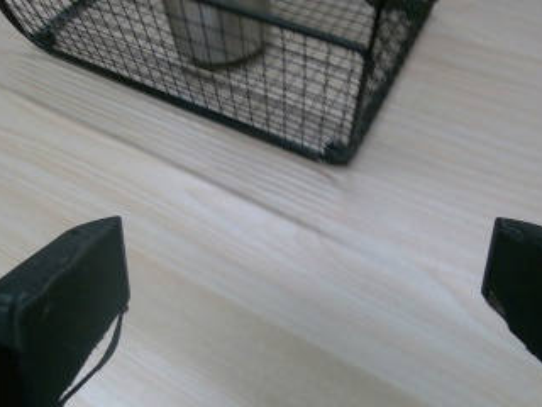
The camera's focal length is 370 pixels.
### Give the 3D distance separating point column 226, row 317 and point column 534, row 50.
0.330 m

### Tell me if point column 231, row 138 is beyond 0.2 m from the camera. (Y/N)
Y

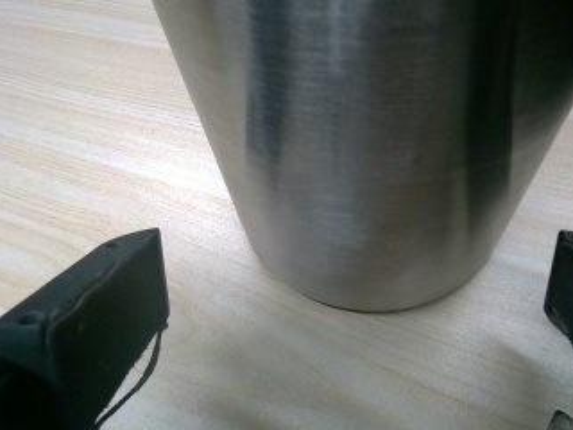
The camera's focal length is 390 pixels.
### Give the 3D distance separating point column 99, row 22 and point column 382, row 368.
0.250 m

### Tell me if point column 382, row 368 is beyond 0.2 m from the camera. (Y/N)
N

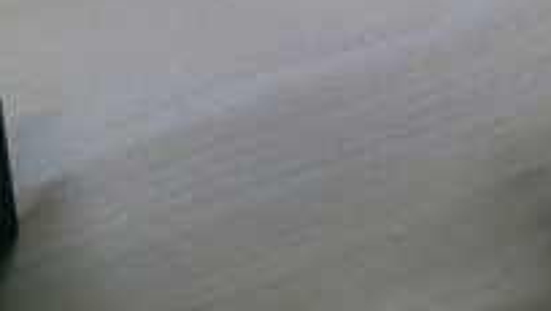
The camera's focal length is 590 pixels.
### Give the 3D distance separating point column 352, row 290 and point column 309, row 123.
0.031 m

### Tell me if point column 163, row 231 is beyond 0.22 m from the camera. (Y/N)
N

